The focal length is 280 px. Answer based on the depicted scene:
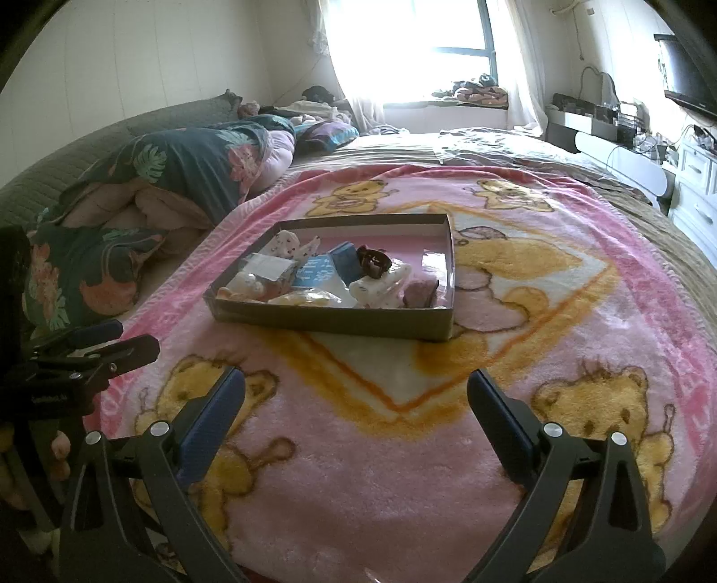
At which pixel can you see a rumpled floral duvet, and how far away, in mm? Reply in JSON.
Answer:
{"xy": [148, 192], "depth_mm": 513}

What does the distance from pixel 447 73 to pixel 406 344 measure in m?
3.202

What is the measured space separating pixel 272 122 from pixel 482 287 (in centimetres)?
115.9

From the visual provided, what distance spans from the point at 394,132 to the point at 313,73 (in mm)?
1118

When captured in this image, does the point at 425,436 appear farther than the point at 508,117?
No

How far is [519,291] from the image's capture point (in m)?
0.290

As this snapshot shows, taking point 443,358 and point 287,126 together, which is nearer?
point 443,358

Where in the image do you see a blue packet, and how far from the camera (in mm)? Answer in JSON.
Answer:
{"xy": [313, 271], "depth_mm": 386}

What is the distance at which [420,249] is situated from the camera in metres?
0.391

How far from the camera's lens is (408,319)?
24.7cm

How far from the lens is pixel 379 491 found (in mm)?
152

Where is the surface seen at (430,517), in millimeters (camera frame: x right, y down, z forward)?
(49, 146, 132)

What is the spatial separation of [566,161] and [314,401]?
1.237 metres

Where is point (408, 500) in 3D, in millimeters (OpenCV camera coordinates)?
(35, 137, 143)

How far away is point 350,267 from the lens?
338 millimetres

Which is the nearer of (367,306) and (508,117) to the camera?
(367,306)

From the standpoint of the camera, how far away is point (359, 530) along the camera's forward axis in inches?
5.23

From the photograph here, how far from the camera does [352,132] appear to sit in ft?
4.845

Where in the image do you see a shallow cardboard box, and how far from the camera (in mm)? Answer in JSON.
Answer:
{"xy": [331, 321], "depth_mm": 273}

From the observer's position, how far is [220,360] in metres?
0.272
